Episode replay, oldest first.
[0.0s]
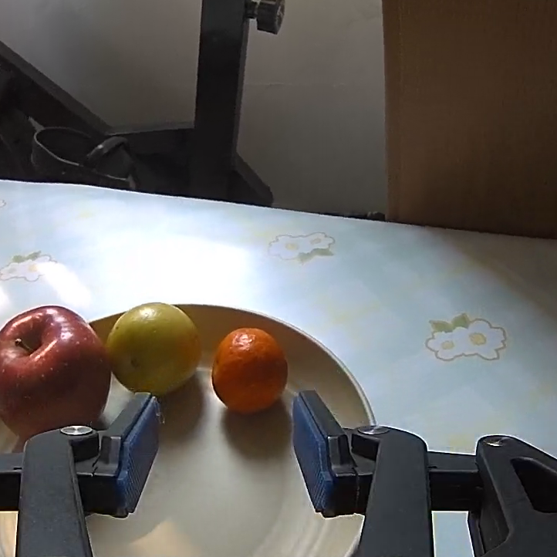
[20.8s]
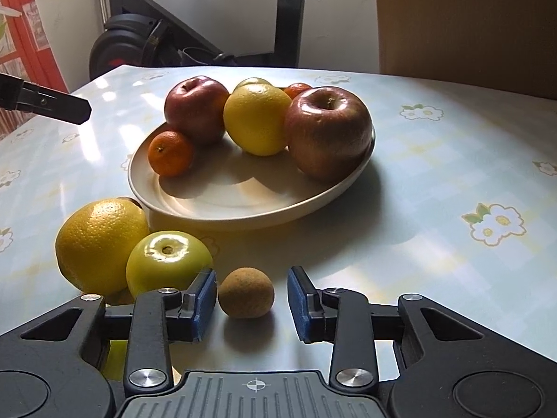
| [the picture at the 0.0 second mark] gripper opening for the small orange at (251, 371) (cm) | 3.6 |
